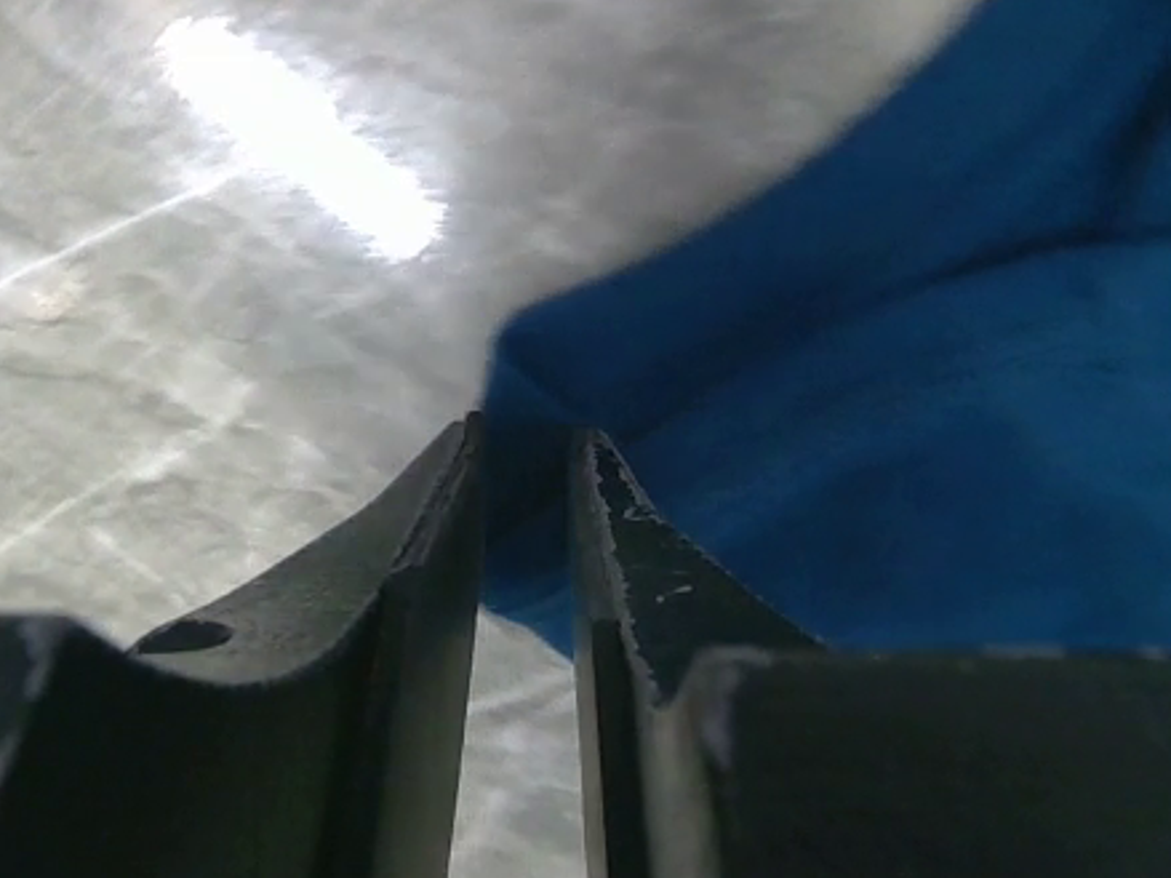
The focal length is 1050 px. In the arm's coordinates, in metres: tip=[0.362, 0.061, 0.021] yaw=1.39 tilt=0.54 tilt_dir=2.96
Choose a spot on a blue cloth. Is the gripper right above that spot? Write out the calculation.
Blue cloth: pixel (1054, 364)
Where the gripper would land: (528, 420)
Offset right in the picture ≈ 0.077 m
Offset up in the picture ≈ 0.012 m
Picture right, in the arm's axes = (cos(yaw), sin(yaw)) = (cos(1.39), sin(1.39)) = (0.180, 0.984)
Picture up, in the arm's axes = (-sin(yaw), cos(yaw)) = (-0.984, 0.180)
Move = offset right × picture right + offset up × picture up = 0.077 × (0.180, 0.984) + 0.012 × (-0.984, 0.180) = (0.002, 0.078) m
Target = tip + move = (0.362, 0.061) + (0.002, 0.078) = (0.364, 0.139) m
Distance to move = √(0.002² + 0.078²) = 0.078 m
Lined up (within 0.02 m)? 0.078 ≥ 0.02, so no
